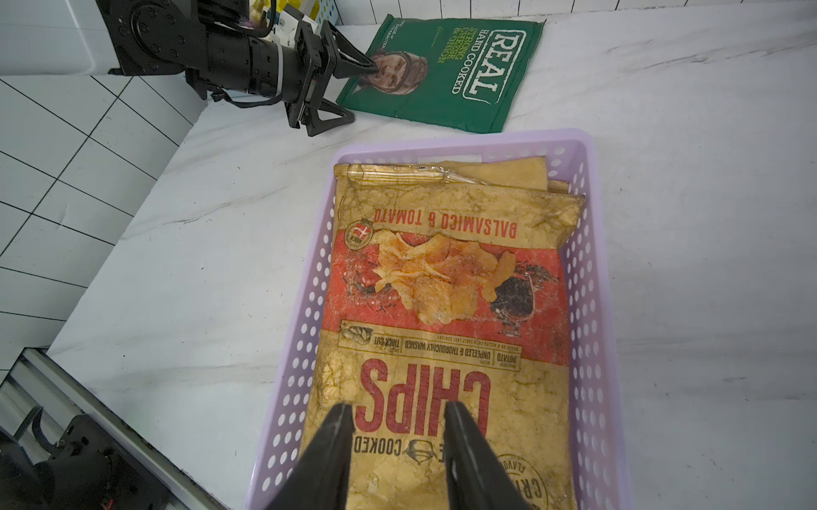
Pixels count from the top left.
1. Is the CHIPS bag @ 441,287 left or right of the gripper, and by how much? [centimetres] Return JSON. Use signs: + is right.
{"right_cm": 3.7}
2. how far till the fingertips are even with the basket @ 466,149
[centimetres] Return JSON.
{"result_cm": 24.3}
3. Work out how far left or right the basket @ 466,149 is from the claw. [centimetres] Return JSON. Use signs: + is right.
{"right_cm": 6.6}
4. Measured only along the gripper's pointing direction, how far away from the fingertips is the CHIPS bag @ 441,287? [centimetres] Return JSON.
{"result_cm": 15.2}
